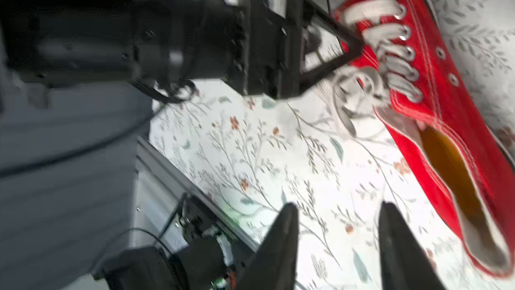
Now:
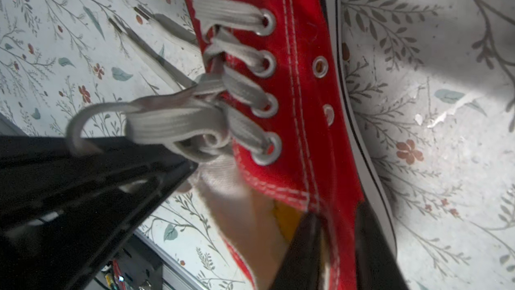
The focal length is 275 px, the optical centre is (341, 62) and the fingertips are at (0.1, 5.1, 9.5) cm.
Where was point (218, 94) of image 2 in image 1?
[384, 72]
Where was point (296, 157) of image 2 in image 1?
[430, 101]
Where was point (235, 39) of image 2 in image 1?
[391, 43]
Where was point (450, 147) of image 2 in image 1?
out of view
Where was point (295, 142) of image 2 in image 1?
[429, 93]
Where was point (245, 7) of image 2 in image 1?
[394, 26]
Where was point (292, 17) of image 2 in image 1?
[420, 27]
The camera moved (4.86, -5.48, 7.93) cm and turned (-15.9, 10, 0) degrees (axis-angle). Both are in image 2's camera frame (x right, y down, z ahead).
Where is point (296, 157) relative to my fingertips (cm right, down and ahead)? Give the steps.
Same point in image 1: (430, 101)
Lens distortion: small
Without the rotation = (430, 101) rotated by (15.9, -10, 0) degrees = (379, 24)
Disparity in y = 24 - 157 = -133 px
Pixels from centre = 24 - 62 = -38 px
Depth = (focal length * move down - pixels from centre * move ahead) / disparity = (275 * (-5.48) - (-38) * 7.93) / (-133) = (-1507 - (-301.34)) / (-133) = -1205.66 / (-133) = 9.1 cm
Right of the camera = (x - centre x) * depth / focal length = (296 - 341) * 9.1 / 275 = -1.5 cm
Down from the camera = (y - centre y) * depth / focal length = (157 - 62) * 9.1 / 275 = 3.1 cm
Offset = (right, down, depth) - fingertips = (-1.5, 3.1, 9.1) - (0.1, 5.1, 9.5) = (-1.6, -2.0, -0.4) cm
Is that point where the fingertips would close? no
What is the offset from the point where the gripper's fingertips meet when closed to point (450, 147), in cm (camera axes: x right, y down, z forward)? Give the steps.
Same point in image 1: out of view, so can't triangulate
Estimated depth ≈ 14.0 cm
Right of the camera ≈ 5.6 cm
Down from the camera ≈ 4.1 cm
Offset = (right, down, depth) - fingertips = (5.6, 4.1, 14.0) - (0.1, 5.1, 9.5) = (5.5, -1.0, 4.5) cm
Is that point where the fingertips would close? no
